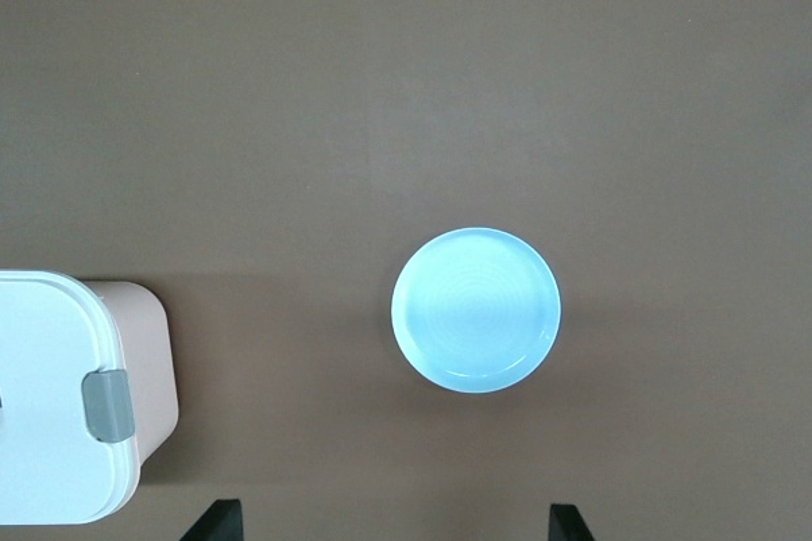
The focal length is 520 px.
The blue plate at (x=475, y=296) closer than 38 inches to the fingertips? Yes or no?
yes
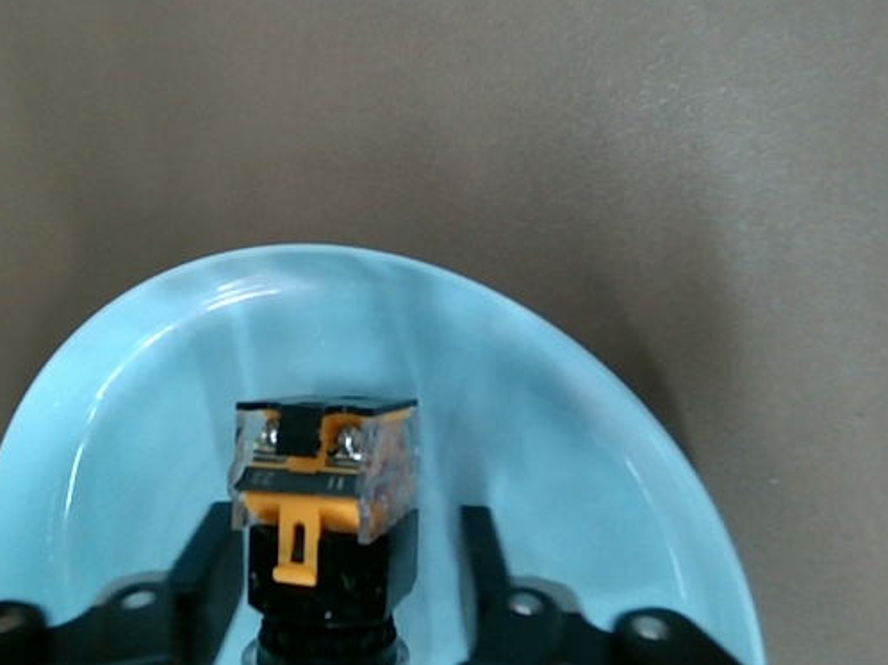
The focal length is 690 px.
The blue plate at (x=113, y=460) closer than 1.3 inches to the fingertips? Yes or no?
no
